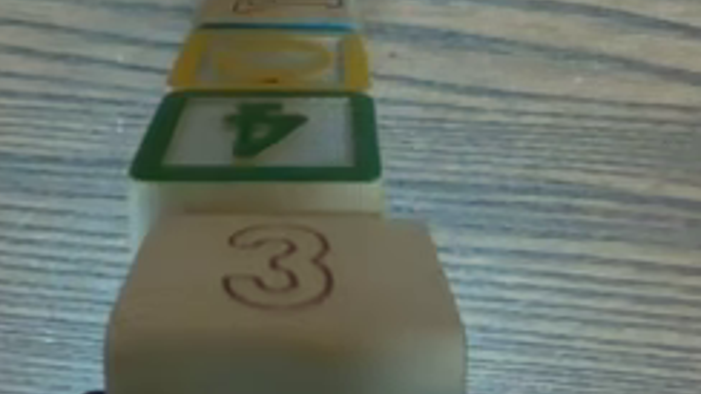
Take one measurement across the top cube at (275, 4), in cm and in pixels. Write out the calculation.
True span ≈ 2.7 cm
Edges: (205, 4), (351, 4)
Span in pixels = 351 - 205 = 146 px
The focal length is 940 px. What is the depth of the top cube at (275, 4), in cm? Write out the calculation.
Depth = focal length * true span / span in pixels = 940 * 2.7 / 146 = 17.4 cm
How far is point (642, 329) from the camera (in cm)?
21.5
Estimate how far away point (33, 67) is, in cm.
19.6
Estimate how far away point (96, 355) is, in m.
0.22
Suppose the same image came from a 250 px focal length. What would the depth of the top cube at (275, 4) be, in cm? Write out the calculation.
Depth = focal length * true span / span in pixels = 250 * 2.7 / 146 = 4.6 cm
